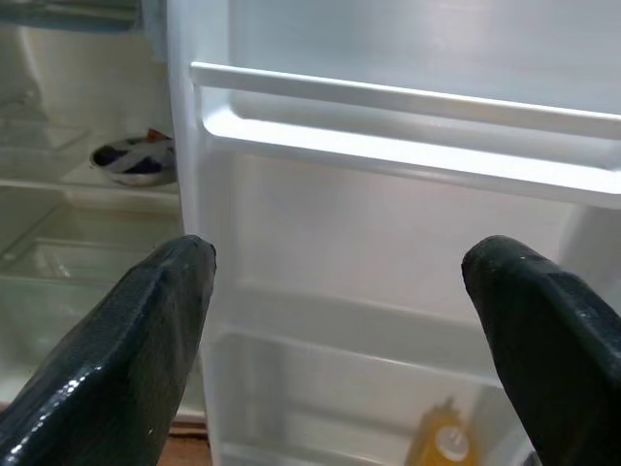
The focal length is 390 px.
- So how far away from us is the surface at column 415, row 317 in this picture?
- 16.4 in
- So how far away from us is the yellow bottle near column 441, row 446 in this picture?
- 19.3 in
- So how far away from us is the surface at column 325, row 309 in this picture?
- 16.5 in
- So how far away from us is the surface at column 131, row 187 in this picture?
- 22.1 in
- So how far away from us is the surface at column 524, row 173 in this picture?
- 11.0 in
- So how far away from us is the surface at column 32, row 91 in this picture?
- 30.2 in
